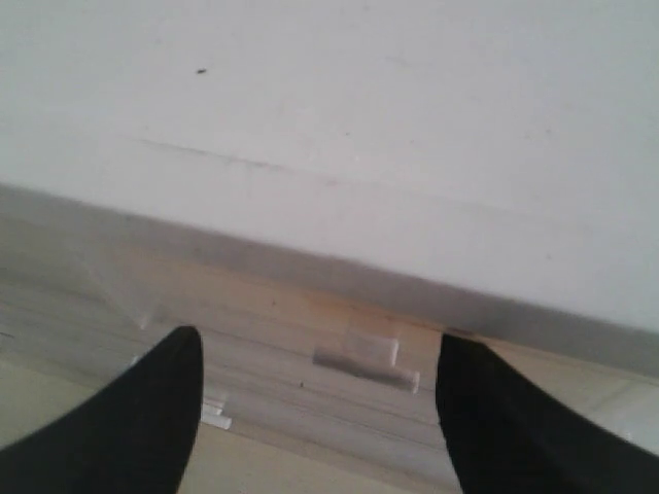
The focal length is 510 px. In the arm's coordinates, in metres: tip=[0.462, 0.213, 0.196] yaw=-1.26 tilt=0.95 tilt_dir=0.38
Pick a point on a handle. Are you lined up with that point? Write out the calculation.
Handle: pixel (363, 363)
Where the gripper would land if lowered vertically: (351, 483)
Gap right in the image ~ 0.009 m
Gap up in the image ~ 0.006 m
Image right, in the arm's axes = (cos(yaw), sin(yaw)) = (cos(-1.26), sin(-1.26)) = (0.306, -0.952)
Image up, in the arm's axes = (-sin(yaw), cos(yaw)) = (0.952, 0.306)
Move = gap right * image right + gap up * image up = 0.009 * (0.306, -0.952) + 0.006 * (0.952, 0.306) = (0.008, -0.007) m
Goal = tip + move = (0.462, 0.213) + (0.008, -0.007) = (0.470, 0.206) m
Length of the move = sqrt(0.008**2 + (-0.007)**2) = 0.011 m
Lined up (within 0.02 m)? 0.011 < 0.02, so yes
